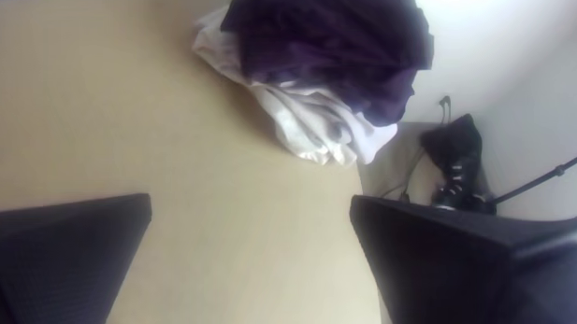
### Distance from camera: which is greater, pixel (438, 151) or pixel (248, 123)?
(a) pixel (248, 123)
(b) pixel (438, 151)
b

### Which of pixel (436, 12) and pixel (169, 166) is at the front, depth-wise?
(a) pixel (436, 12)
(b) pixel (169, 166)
b

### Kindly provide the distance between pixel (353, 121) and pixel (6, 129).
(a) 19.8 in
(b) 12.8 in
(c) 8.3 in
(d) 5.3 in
a

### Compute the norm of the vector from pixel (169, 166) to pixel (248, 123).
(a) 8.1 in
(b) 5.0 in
b

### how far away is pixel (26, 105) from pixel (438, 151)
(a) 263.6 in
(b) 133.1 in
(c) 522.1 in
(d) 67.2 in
d

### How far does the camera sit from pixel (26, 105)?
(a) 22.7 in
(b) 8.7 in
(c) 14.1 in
c

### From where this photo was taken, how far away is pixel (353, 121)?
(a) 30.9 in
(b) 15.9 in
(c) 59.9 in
b

